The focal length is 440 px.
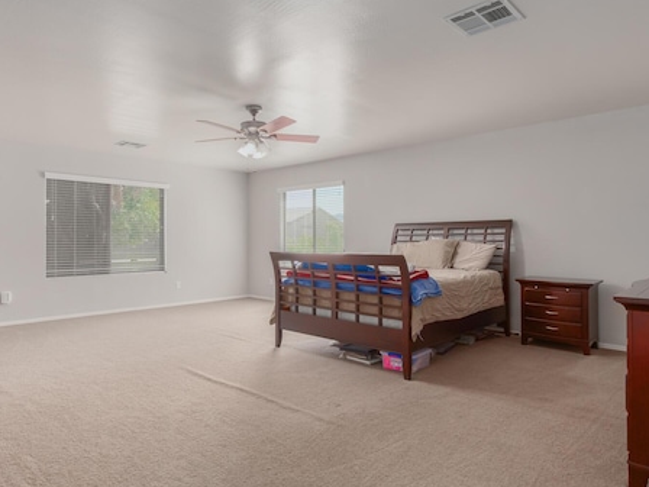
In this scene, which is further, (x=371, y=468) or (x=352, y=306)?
(x=352, y=306)

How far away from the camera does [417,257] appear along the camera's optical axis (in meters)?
5.77

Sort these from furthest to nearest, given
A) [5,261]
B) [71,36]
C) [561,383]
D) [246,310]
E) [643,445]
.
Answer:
1. [246,310]
2. [5,261]
3. [561,383]
4. [71,36]
5. [643,445]

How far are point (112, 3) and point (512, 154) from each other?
184 inches

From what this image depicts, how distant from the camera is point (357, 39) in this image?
2.98 metres

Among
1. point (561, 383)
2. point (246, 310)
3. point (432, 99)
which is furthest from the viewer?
point (246, 310)

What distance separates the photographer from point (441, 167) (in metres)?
6.17

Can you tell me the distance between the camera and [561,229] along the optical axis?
521 cm

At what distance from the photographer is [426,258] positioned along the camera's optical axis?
5698 millimetres

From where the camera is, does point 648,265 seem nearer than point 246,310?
Yes

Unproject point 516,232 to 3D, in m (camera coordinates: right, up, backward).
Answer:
(2.33, 0.13, -5.55)

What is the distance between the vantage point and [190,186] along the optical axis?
7.80 m

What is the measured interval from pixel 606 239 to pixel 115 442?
5028mm

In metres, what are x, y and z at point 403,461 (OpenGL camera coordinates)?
(0.41, -1.14, -2.31)

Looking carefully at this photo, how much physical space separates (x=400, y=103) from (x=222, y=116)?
187cm

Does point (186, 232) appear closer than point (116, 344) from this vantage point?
No

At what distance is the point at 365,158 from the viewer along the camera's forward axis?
6.99m

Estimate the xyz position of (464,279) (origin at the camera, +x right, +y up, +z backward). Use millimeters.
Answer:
(1392, -360, -4523)

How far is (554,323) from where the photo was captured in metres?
4.73

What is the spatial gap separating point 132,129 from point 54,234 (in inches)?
87.0

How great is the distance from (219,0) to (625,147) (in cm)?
441

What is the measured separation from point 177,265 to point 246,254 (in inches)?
62.5

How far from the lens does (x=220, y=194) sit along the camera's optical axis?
8332mm
